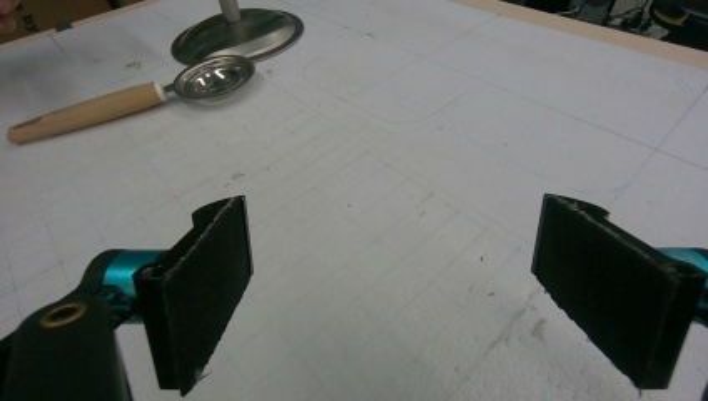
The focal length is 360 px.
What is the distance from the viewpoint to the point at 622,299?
0.072 m

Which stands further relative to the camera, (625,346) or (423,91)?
(423,91)

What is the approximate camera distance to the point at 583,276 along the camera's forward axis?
0.083 metres

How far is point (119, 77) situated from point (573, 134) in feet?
1.358

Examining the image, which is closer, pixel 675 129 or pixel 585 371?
pixel 585 371

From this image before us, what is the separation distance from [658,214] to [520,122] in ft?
0.339

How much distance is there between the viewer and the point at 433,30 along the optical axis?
0.382m

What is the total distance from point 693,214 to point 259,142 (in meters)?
0.272

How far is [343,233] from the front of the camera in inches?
8.16

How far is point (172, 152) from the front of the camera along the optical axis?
0.890ft

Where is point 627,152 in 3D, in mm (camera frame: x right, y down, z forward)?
(178, -31, 234)

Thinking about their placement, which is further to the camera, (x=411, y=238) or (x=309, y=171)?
(x=309, y=171)

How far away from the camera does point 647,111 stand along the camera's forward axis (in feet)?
0.859

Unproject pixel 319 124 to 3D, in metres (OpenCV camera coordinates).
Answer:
(-0.026, -0.059, 0.282)

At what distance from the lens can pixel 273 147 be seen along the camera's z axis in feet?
0.874

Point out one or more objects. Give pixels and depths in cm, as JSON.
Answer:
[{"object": "scoop", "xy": [92, 111], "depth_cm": 29.7}]

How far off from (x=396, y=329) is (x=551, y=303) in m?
0.074

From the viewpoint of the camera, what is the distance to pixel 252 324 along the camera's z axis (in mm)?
173
